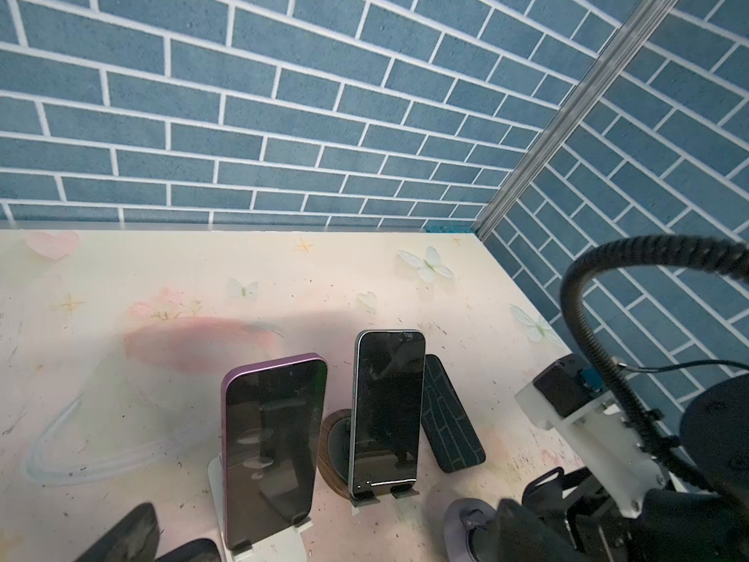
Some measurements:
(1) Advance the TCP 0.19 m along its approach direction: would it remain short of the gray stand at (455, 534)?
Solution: nope
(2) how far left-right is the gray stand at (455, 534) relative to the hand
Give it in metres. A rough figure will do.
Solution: 0.13 m right
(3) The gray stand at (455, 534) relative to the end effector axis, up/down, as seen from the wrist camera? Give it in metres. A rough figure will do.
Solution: 0.24 m down
